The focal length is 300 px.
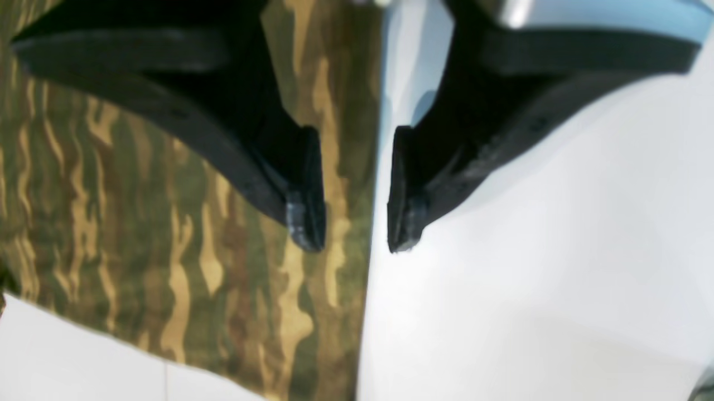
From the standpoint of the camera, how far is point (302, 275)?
190 mm

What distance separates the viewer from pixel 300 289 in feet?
0.63

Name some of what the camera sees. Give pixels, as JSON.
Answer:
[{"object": "T-shirt", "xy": [167, 223]}]

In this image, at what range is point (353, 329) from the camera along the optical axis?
0.19 meters

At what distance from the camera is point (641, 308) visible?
5.47 inches
